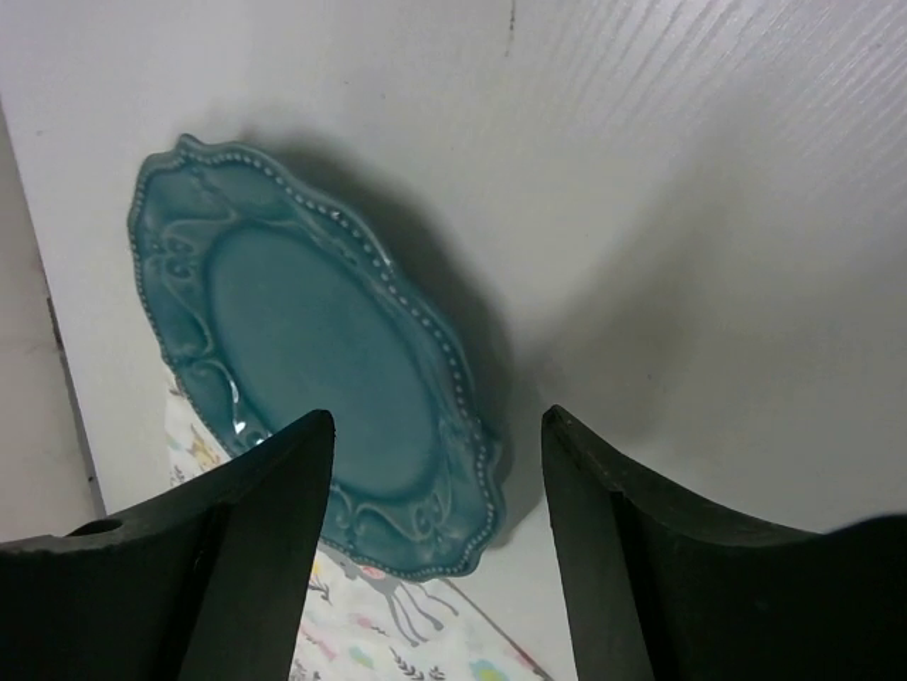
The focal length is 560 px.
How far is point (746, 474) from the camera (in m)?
0.15
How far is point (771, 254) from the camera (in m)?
0.12
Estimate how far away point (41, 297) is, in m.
0.48
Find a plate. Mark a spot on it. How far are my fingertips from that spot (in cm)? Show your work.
Where the fingertips would meet: pixel (436, 417), depth ≈ 14.9 cm
Plate: pixel (285, 315), depth ≈ 23.3 cm
Ahead = object depth − fingertip depth = 23.3 − 14.9 = 8.4 cm
Right of the fingertips ≈ -6.6 cm
Down from the fingertips ≈ -3.1 cm
Total distance = √(ahead² + right² + down²) = √(8.4² + (-6.6)² + (-3.1)²) = 11.1 cm
